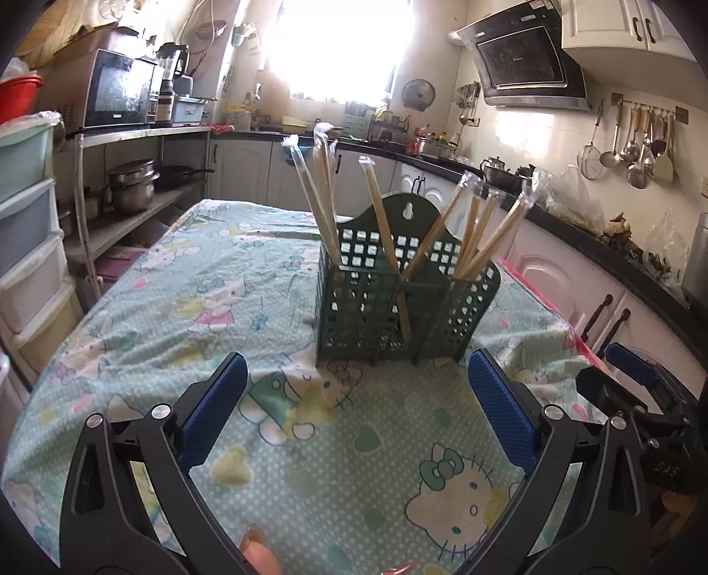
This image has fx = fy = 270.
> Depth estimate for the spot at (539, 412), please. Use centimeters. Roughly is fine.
6
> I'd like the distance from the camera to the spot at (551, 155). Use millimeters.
1017
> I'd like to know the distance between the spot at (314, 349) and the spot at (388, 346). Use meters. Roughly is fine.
0.08
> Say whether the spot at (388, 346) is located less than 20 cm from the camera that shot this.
no
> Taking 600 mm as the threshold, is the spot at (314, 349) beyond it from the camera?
no
